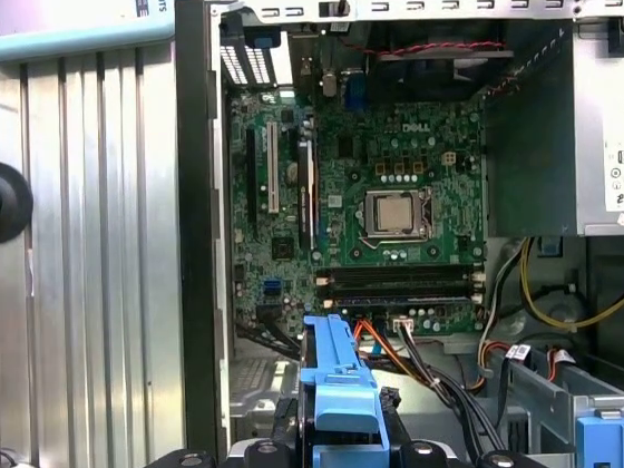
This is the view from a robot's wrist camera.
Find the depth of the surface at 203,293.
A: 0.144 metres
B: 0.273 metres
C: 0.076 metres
B
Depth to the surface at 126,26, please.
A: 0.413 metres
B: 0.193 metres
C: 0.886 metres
A
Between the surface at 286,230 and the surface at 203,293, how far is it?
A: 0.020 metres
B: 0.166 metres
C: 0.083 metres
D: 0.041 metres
B
